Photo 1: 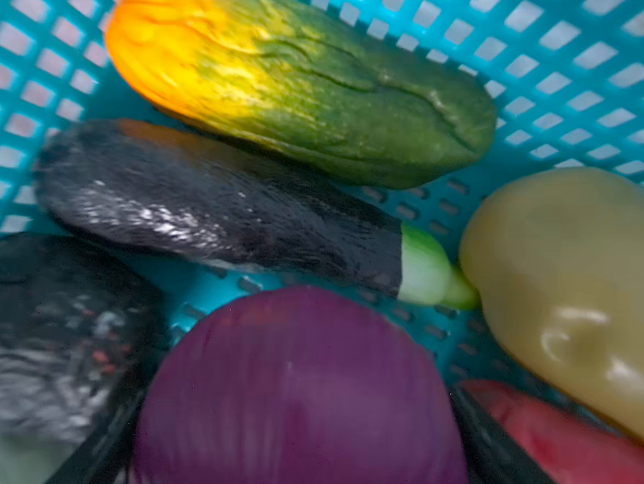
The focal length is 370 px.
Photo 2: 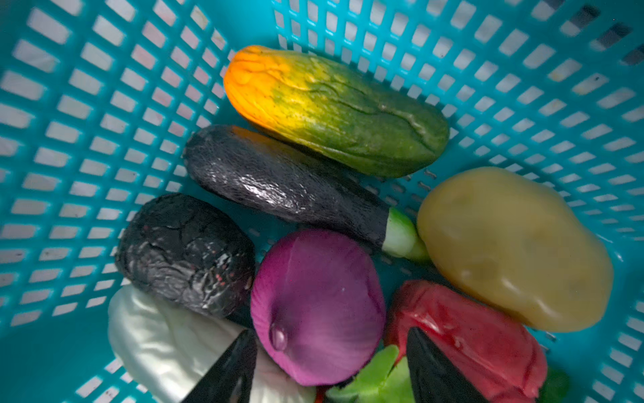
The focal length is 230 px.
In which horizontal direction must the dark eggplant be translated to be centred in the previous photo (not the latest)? Right
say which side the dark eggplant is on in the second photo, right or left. Left
